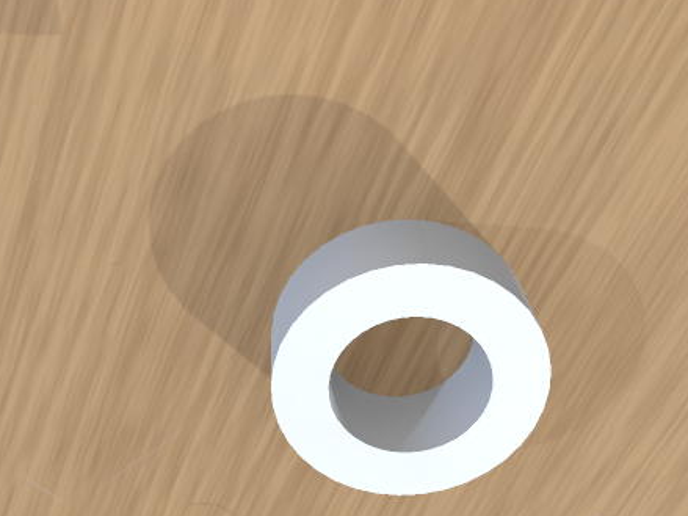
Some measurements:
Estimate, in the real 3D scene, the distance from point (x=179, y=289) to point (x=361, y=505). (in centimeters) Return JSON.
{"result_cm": 7.1}
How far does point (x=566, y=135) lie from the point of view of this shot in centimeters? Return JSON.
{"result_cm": 18.0}
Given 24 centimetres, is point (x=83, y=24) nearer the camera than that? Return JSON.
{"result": true}
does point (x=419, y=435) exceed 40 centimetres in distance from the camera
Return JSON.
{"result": false}
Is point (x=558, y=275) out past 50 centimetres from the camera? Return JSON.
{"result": false}
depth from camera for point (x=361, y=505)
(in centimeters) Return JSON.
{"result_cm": 21.9}
